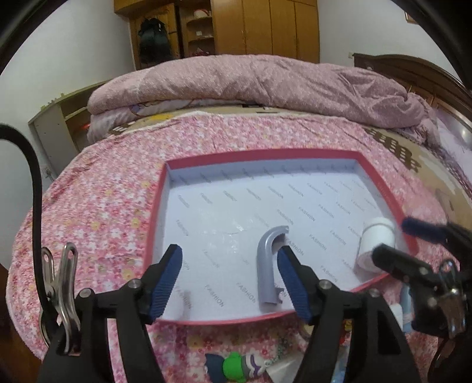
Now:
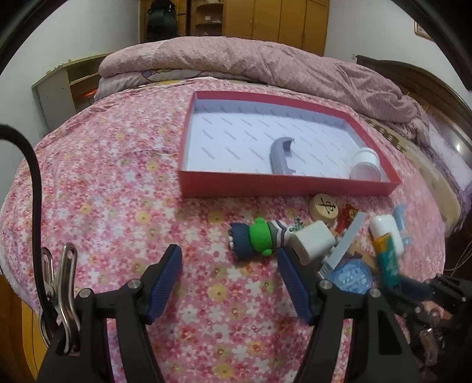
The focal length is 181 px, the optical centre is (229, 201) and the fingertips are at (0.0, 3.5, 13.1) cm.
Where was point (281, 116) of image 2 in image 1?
[277, 174]
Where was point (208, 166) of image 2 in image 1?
[183, 282]
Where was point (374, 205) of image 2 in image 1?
[383, 287]
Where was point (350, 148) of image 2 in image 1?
[363, 204]
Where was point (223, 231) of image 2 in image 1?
[201, 357]
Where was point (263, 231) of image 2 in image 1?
[235, 369]
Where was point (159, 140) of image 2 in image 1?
[131, 237]
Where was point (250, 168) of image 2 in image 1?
[231, 281]
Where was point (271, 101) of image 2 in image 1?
[262, 157]
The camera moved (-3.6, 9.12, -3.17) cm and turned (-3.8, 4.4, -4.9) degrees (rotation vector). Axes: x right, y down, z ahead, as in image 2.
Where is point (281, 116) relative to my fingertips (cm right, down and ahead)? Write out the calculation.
In image 1: (277, 174)
Lens distortion: too large to triangulate
Estimated depth ≈ 25.9 cm
Right of the camera ≈ 8.4 cm
Down from the camera ≈ -13.6 cm
From the fingertips = (right, down, depth) − fingertips = (8.4, -13.6, 25.9) − (0.0, 3.5, 13.1) = (8.4, -17.1, 12.8) cm
If I closed now, would that point be between the fingertips? no
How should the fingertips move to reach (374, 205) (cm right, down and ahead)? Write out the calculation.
In image 1: (383, 287)
Lens distortion: too large to triangulate
Estimated depth ≈ 17.2 cm
Right of the camera ≈ 18.2 cm
Down from the camera ≈ 0.5 cm
From the fingertips = (right, down, depth) − fingertips = (18.2, 0.5, 17.2) − (0.0, 3.5, 13.1) = (18.2, -3.0, 4.1) cm
If I closed now, would that point be between the fingertips? no
